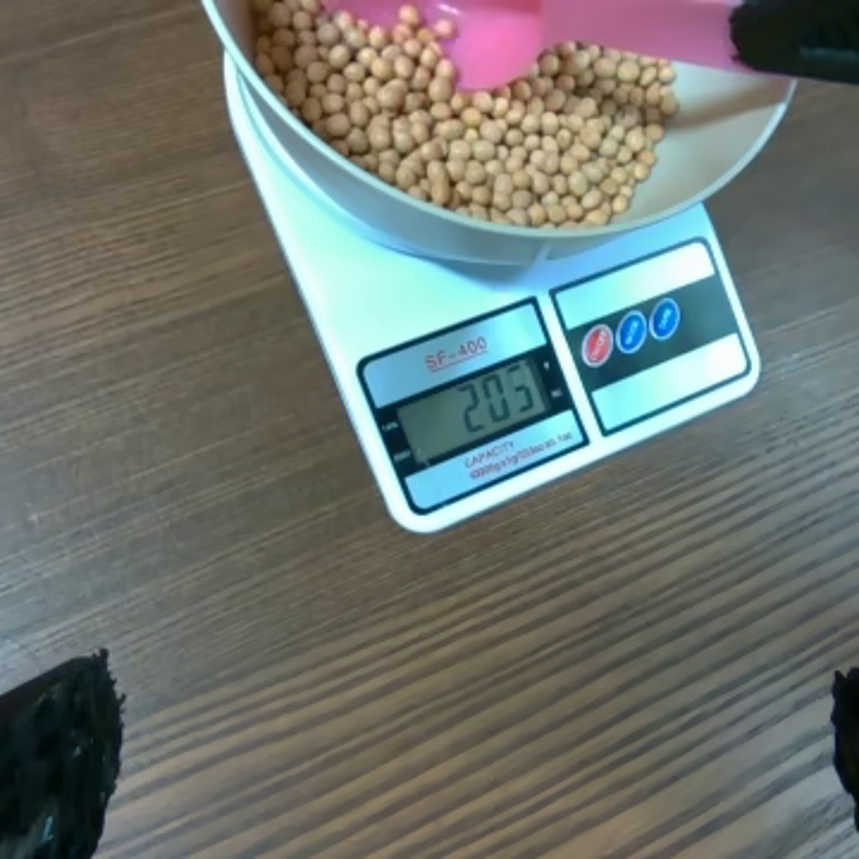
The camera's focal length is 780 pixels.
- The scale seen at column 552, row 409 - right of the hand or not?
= yes
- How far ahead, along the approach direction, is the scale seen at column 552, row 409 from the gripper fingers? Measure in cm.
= 17.6
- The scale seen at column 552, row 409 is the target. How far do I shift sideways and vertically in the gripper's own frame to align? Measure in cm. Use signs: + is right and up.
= (2.0, -4.0)
